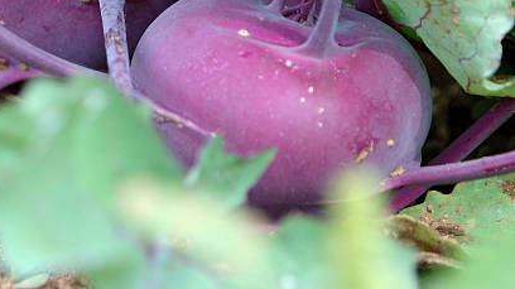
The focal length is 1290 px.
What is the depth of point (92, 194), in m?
0.230
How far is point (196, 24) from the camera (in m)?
0.358
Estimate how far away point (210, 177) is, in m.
0.263
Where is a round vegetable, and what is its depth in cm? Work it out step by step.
Location: (284, 91)
Opposite edges: (138, 48), (426, 131)
Span in the image = √((426 − 138)² + (131 − 48)²) = 300 px
True span ≈ 8.0 cm
Distance = focal length × true span / span in the image = 1290 × 8.0 / 300 = 34.4 cm
